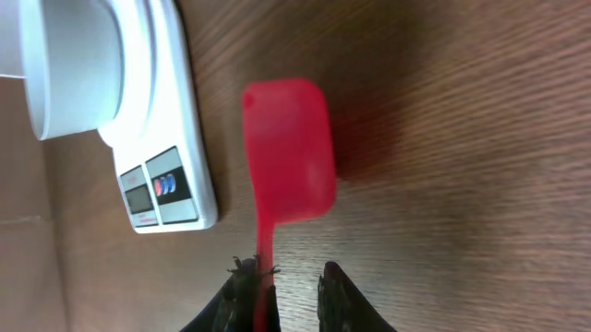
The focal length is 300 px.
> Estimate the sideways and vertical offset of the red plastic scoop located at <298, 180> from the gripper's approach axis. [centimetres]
right: 0.2, up: 2.4
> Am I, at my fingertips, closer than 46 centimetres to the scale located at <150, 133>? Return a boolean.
true
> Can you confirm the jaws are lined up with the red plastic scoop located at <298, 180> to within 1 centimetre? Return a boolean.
false
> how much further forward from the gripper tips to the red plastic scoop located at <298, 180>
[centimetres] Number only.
1.9
